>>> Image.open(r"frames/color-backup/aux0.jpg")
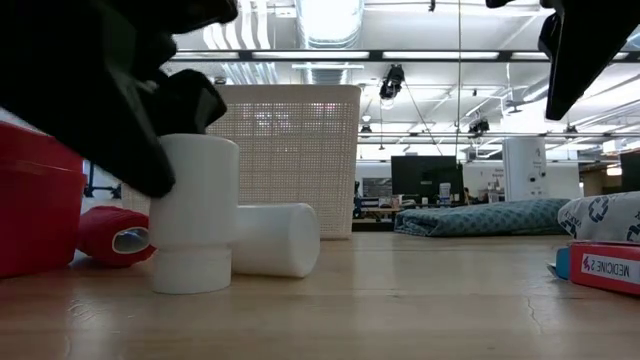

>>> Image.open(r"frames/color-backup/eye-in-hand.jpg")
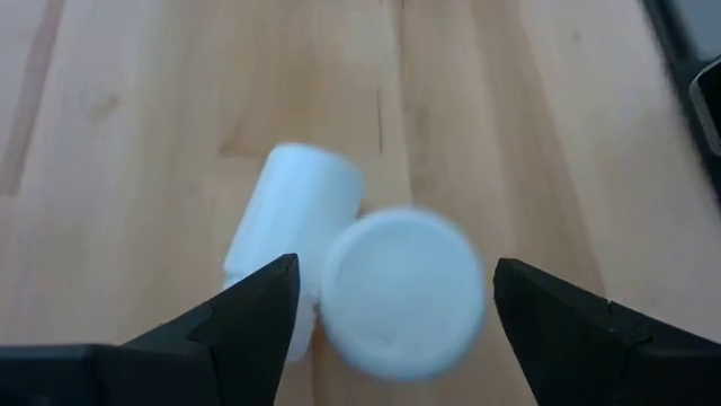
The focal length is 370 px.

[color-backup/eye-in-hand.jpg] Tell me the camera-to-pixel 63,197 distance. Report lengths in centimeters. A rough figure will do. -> About 16 centimetres
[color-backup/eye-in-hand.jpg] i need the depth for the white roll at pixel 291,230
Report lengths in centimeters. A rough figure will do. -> About 12 centimetres
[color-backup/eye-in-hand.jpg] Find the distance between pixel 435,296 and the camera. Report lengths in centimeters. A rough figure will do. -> About 8 centimetres
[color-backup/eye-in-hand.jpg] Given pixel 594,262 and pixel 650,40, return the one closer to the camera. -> Pixel 594,262
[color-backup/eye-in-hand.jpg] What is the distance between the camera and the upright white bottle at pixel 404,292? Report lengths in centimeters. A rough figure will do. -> About 8 centimetres
